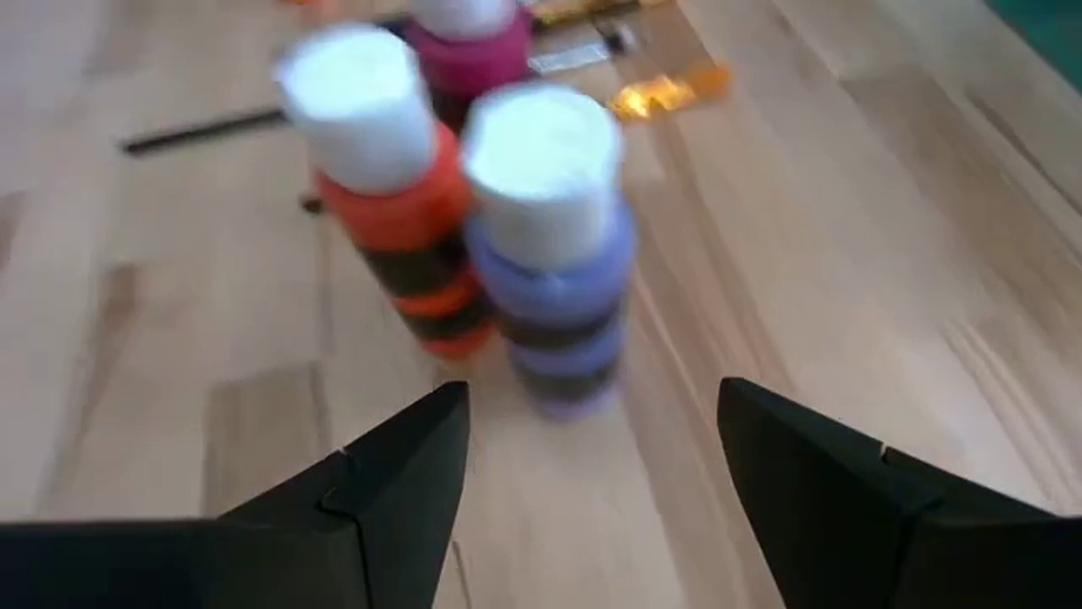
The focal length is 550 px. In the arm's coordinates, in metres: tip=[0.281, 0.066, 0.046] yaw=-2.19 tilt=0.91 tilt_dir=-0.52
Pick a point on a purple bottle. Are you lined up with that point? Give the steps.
Purple bottle: at (550, 278)
Where the gripper would land if lowered straight down: (614, 474)
Gap right in the image ≈ -0.009 m
Gap up in the image ≈ 0.021 m
Image right, in the arm's axes = (cos(yaw), sin(yaw)) = (cos(-2.19), sin(-2.19)) = (-0.580, -0.814)
Image up, in the arm's axes = (-sin(yaw), cos(yaw)) = (0.814, -0.580)
Move = gap right × image right + gap up × image up = -0.009 × (-0.580, -0.814) + 0.021 × (0.814, -0.580) = (0.022, -0.005) m
Target = tip + move = (0.281, 0.066) + (0.022, -0.005) = (0.303, 0.061) m
Length of the move = √(0.022² + (-0.005)²) = 0.023 m
Lined up (within 0.02 m)? 0.023 ≥ 0.02, so no
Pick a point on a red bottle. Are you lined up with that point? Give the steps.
Red bottle: at (398, 193)
Where the gripper would land if lowered straight down: (614, 474)
Gap right in the image ≈ -0.041 m
Gap up in the image ≈ 0.041 m
Image right, in the arm's axes = (cos(yaw), sin(yaw)) = (cos(-2.19), sin(-2.19)) = (-0.580, -0.814)
Image up, in the arm's axes = (-sin(yaw), cos(yaw)) = (0.814, -0.580)
Move = gap right × image right + gap up × image up = -0.041 × (-0.580, -0.814) + 0.041 × (0.814, -0.580) = (0.057, 0.010) m
Target = tip + move = (0.281, 0.066) + (0.057, 0.010) = (0.338, 0.076) m
Length of the move = √(0.057² + 0.010²) = 0.058 m
Lined up (within 0.02 m)? 0.058 ≥ 0.02, so no
